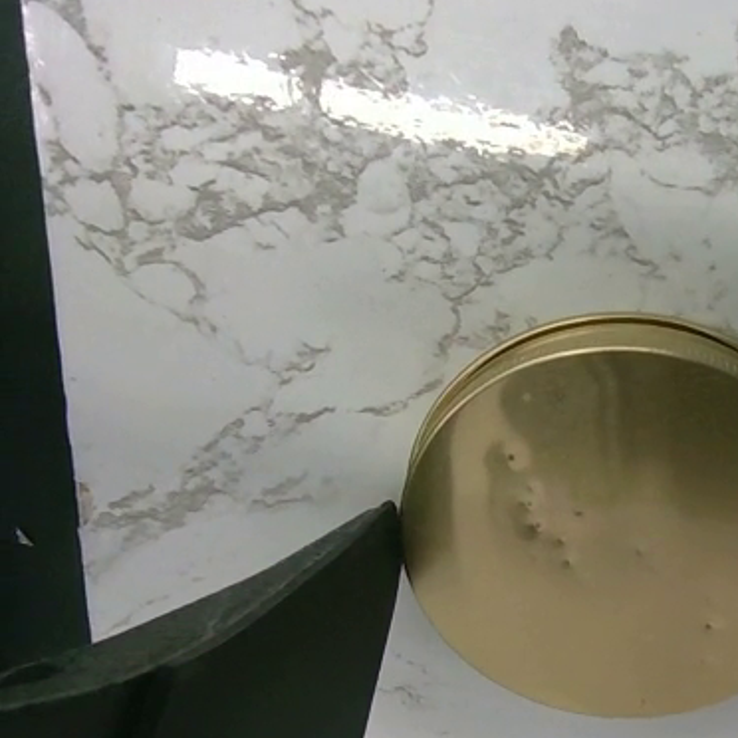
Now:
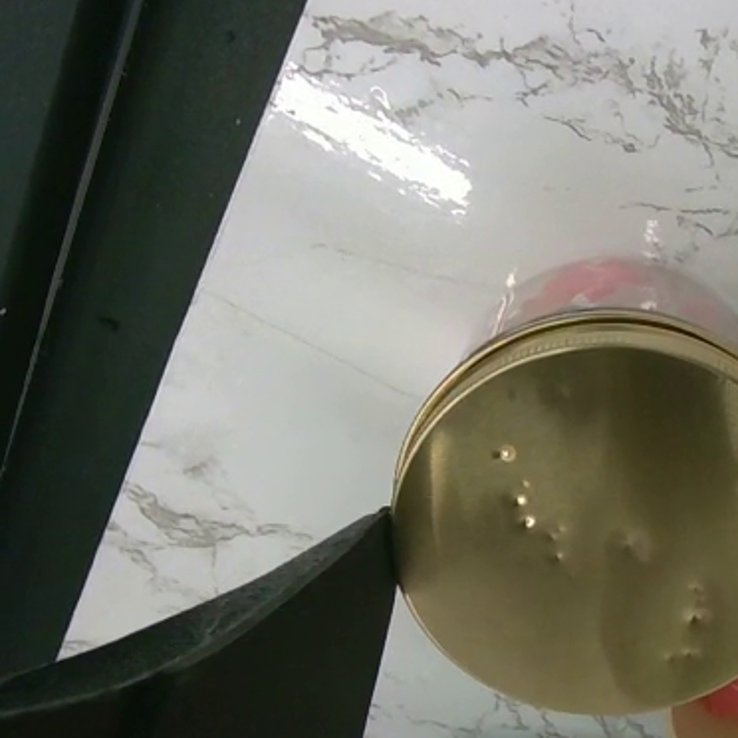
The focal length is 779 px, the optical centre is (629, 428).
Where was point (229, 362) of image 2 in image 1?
out of view
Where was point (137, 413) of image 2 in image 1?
out of view
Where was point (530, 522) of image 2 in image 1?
moved
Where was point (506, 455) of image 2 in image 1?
moved
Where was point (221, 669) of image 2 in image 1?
on the gripper
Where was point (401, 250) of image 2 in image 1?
out of view
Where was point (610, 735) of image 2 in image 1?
out of view
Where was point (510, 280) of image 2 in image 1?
out of view
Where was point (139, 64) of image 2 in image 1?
out of view
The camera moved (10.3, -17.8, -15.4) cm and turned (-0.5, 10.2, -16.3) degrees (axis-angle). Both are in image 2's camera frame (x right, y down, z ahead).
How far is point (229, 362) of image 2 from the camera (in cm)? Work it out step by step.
Match in image 1: out of view, so can't triangulate
Depth ≈ 20.4 cm
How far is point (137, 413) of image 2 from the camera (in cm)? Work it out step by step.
Match in image 1: out of view, so can't triangulate
Depth ≈ 21.3 cm
